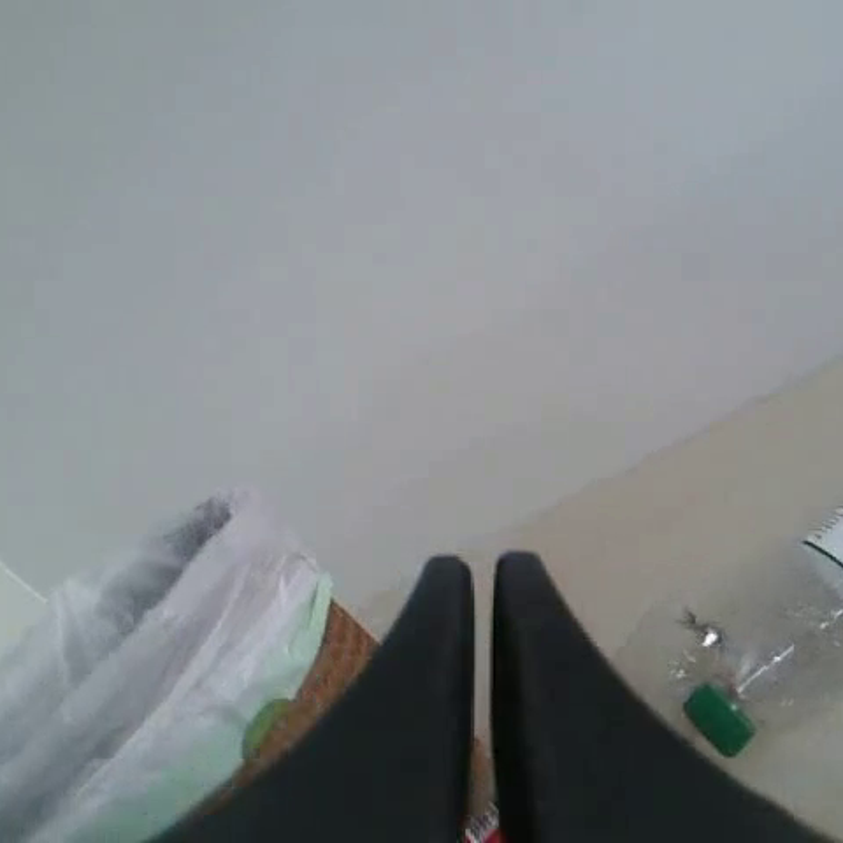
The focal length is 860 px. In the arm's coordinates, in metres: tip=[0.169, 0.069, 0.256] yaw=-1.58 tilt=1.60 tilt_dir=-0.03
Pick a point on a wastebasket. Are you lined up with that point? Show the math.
Wastebasket: pixel (301, 696)
Spot straight below the gripper: below the image
Gap right in the image ≈ -0.218 m
Gap up in the image ≈ 0.280 m
Image right, in the arm's axes = (cos(yaw), sin(yaw)) = (cos(-1.58), sin(-1.58)) = (-0.009, -1.000)
Image up, in the arm's axes = (-sin(yaw), cos(yaw)) = (1.000, -0.009)
Move = gap right * image right + gap up * image up = -0.218 * (-0.009, -1.000) + 0.280 * (1.000, -0.009) = (0.282, 0.215) m
New position = tip + move = (0.169, 0.069) + (0.282, 0.215) = (0.451, 0.284) m
Distance to move = sqrt(0.282^2 + 0.215^2) = 0.355 m
Lined up (within 0.02 m)? 0.355 >= 0.02, so no
